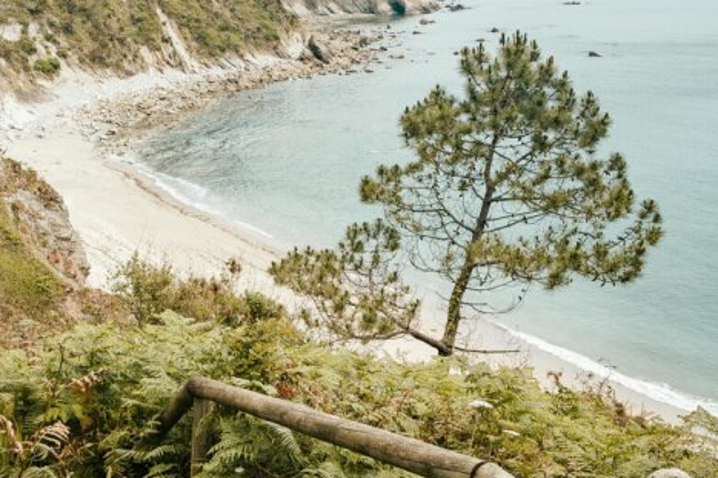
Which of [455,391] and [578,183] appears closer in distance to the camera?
[455,391]

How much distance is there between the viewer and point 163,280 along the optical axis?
604 inches

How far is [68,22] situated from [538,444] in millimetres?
60451

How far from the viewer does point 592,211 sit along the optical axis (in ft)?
49.5

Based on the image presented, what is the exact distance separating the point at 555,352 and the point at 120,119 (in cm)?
3564

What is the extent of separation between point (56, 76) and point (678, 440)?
5320 cm

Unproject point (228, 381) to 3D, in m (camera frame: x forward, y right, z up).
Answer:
(4.96, -0.90, -0.94)

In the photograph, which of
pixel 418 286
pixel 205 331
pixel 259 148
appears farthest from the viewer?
pixel 259 148

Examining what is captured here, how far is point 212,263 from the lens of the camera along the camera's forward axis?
27.8 m

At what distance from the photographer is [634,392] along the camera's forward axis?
958 inches

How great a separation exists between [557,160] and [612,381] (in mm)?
11725

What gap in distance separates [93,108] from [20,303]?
38128mm

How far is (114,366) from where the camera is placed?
5558 millimetres

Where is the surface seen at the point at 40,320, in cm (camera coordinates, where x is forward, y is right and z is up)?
(1568, -710, -180)

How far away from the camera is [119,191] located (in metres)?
34.6

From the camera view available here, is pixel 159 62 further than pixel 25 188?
Yes

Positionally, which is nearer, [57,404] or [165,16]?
[57,404]

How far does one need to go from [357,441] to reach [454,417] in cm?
193

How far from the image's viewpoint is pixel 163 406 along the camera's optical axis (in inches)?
209

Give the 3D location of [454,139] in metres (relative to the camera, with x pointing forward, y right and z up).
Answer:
(15.89, 2.01, 2.22)

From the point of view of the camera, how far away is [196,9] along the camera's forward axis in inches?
2972

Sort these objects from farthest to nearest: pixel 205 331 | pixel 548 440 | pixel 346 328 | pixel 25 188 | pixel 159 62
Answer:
pixel 159 62 → pixel 25 188 → pixel 346 328 → pixel 205 331 → pixel 548 440

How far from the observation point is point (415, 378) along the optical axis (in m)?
5.92
